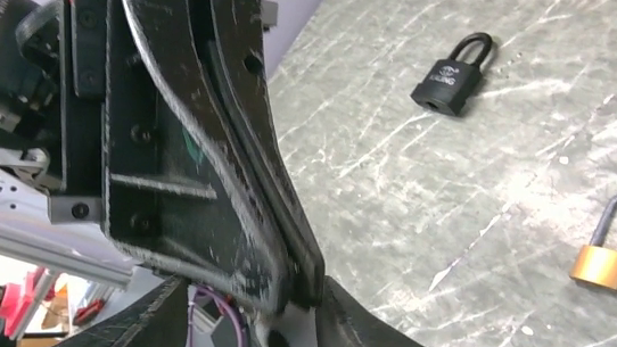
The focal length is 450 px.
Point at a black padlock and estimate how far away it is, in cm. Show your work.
Position in the image: (450, 82)
Opposite edges: (431, 110), (481, 32)
Size in the image = √((481 - 431)² + (110 - 32)²) = 93 px
True size ≈ 9.1 cm
Depth = focal length · true size / size in the image = 450 · 9.1 / 93 = 44.0 cm
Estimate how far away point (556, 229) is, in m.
0.349
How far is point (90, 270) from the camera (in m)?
0.874
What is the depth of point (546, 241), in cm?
35.1
